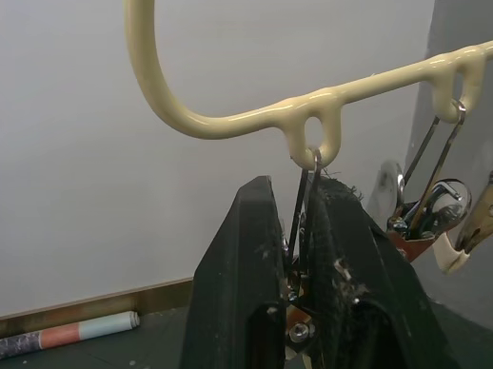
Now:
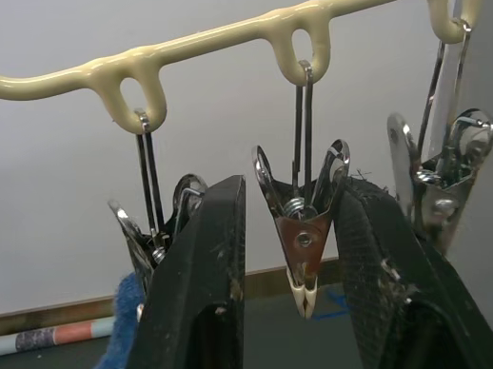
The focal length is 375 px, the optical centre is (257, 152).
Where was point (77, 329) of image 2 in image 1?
[63, 332]
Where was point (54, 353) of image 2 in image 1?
[40, 358]
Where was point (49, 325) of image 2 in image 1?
[32, 330]
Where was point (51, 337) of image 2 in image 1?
[37, 341]
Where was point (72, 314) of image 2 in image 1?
[58, 317]
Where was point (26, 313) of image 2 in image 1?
[8, 318]
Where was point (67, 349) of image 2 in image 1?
[53, 353]
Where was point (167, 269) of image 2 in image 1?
on the gripper
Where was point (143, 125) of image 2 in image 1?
moved
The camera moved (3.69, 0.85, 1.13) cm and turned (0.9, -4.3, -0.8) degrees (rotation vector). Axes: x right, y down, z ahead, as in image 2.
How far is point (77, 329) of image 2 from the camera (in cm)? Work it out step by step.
Same point in image 1: (63, 332)
Lens distortion: small
Without the rotation = (63, 332) rotated by (-0.9, 4.3, 0.8) degrees = (94, 330)
Disparity in x = 94 − 77 = 17 px
Pixels from centre = 94 − 257 = -163 px
Depth = (focal length × move right − pixels from centre × move ahead) / disparity = (375 × 3.69 − (-163) × 1.13) / 17 = (1383.75 − (-184.19)) / 17 = 1567.94 / 17 = 92.2 cm
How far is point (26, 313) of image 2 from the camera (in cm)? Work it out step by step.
Same point in image 1: (8, 318)
Lens distortion: small
Without the rotation = (8, 318) rotated by (-0.9, 4.3, 0.8) degrees = (43, 314)
Disparity in x = 43 − 26 = 17 px
Pixels from centre = 43 − 257 = -214 px
Depth = (focal length × move right − pixels from centre × move ahead) / disparity = (375 × 3.69 − (-214) × 1.13) / 17 = (1383.75 − (-241.82)) / 17 = 1625.57 / 17 = 95.6 cm
